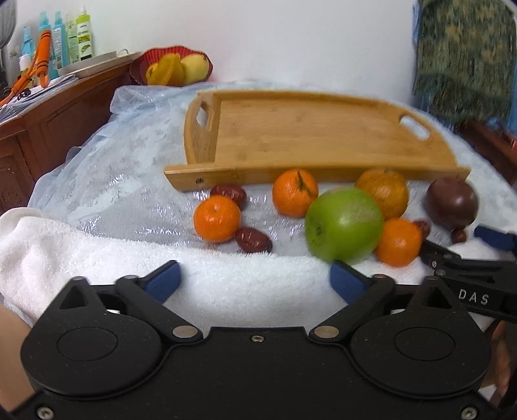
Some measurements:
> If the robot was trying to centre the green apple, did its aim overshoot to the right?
No.
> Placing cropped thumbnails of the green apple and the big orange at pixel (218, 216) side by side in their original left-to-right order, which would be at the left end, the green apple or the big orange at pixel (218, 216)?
The big orange.
